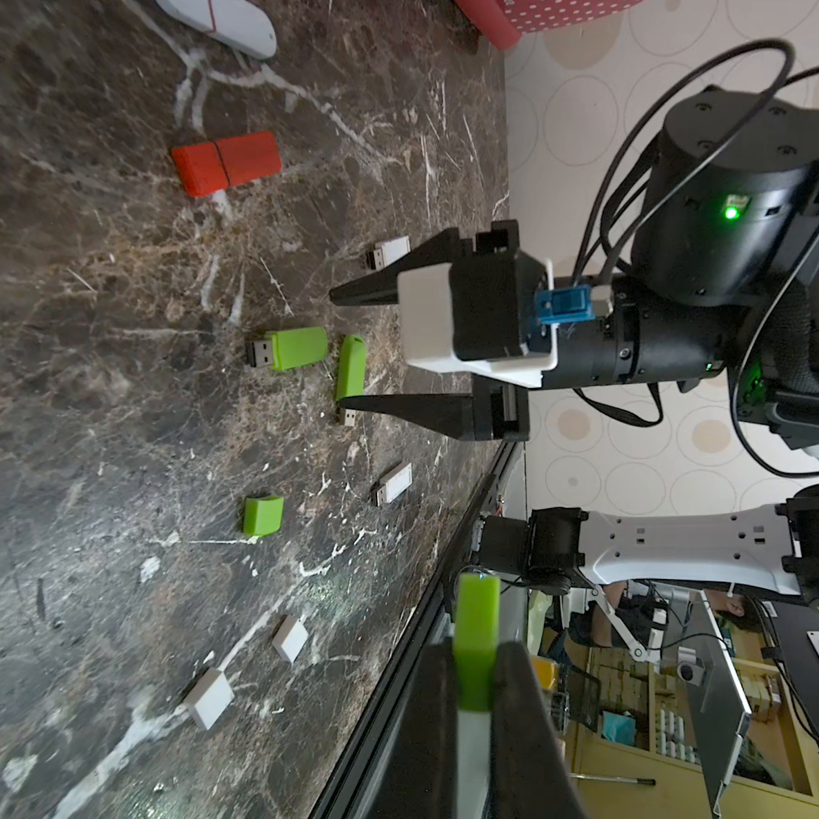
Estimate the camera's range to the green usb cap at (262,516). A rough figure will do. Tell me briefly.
231 mm, roughly.

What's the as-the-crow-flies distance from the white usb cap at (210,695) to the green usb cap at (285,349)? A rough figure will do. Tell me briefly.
Roughly 154 mm in a straight line.

